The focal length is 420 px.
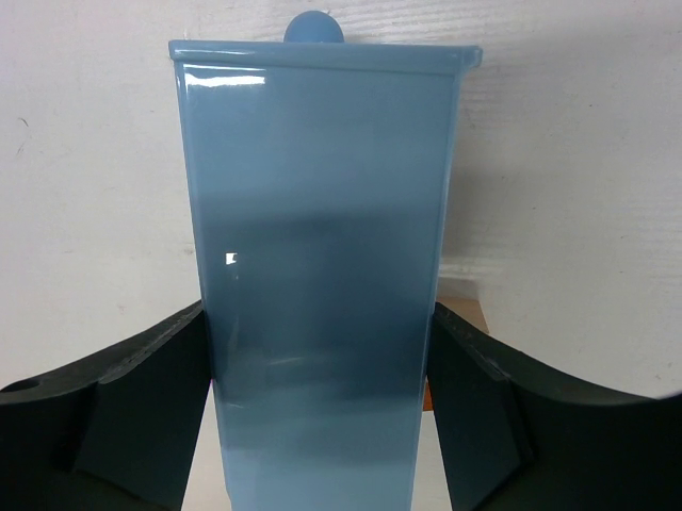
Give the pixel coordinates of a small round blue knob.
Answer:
[312,26]

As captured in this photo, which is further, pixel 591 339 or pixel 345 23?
pixel 591 339

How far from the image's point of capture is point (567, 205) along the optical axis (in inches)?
7.02

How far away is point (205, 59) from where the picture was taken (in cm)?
9.6

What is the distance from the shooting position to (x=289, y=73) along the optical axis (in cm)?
9.8

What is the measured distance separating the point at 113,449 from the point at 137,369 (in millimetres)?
16

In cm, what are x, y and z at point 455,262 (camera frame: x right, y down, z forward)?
(5.6, 0.0, 19.6)

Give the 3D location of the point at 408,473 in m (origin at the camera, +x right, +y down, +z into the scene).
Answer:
(0.027, 0.077, 0.152)

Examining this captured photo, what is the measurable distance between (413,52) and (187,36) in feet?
0.415

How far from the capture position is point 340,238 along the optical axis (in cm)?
11.6

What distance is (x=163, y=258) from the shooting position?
8.69 inches

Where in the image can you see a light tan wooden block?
(460, 307)

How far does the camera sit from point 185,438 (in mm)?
116

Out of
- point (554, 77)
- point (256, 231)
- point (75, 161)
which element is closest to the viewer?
point (256, 231)

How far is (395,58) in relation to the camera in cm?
9.6

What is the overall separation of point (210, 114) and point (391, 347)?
8.4 centimetres

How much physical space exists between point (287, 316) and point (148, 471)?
0.053 meters

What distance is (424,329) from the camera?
0.128m

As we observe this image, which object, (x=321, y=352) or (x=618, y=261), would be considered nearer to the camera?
(x=321, y=352)
